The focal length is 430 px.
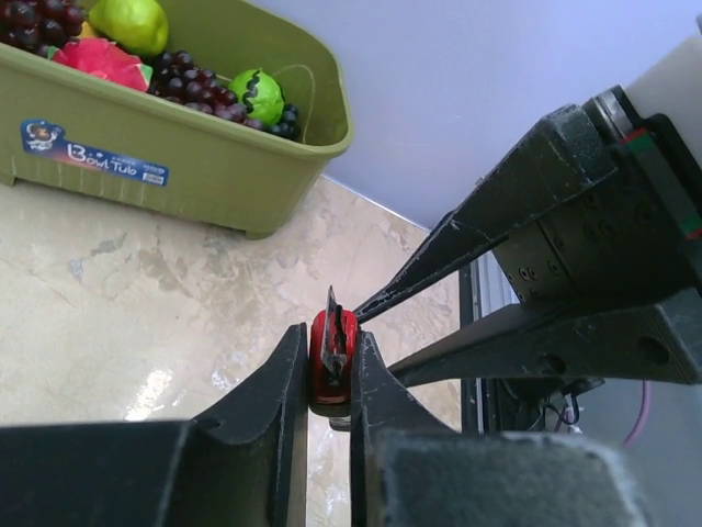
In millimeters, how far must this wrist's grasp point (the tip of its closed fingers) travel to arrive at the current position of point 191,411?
291

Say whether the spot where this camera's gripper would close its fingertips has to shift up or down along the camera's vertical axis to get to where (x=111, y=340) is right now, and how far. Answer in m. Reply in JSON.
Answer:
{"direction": "down", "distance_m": 0.042}

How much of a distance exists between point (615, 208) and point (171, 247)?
0.450 m

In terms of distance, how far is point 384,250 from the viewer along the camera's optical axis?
2.113ft

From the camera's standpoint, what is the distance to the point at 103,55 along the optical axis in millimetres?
427

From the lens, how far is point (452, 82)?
605mm

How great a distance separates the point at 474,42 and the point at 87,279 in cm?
54.2

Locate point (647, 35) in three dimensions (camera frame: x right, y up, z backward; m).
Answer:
(0.366, 0.292, -0.534)

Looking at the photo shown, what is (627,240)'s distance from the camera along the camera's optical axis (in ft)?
0.390

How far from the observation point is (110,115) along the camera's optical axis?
35.6cm

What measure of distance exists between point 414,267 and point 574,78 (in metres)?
0.566

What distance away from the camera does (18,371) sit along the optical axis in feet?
1.104

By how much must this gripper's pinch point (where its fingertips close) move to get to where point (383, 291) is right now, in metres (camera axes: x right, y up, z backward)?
(0.018, 0.015, -0.018)

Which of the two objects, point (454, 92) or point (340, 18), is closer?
point (340, 18)

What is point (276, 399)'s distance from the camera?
0.280ft

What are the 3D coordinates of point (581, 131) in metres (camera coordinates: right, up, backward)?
(0.056, 0.034, -0.107)

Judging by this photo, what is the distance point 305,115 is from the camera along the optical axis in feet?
1.988

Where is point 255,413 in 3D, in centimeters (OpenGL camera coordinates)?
(-1.9, -2.7, -7.8)

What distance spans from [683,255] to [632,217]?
1.5cm

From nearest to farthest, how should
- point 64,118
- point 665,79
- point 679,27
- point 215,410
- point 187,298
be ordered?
point 215,410 → point 665,79 → point 64,118 → point 187,298 → point 679,27

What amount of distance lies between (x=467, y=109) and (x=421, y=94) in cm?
7.2

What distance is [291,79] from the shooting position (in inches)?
23.69

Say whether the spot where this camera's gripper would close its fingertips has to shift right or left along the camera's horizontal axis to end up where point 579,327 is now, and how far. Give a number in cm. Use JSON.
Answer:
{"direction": "right", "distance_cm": 7.4}

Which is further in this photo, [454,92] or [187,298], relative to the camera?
[454,92]

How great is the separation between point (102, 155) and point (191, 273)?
143 mm

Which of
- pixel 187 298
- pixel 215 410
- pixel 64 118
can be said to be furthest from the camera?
pixel 187 298

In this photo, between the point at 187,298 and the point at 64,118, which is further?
the point at 187,298
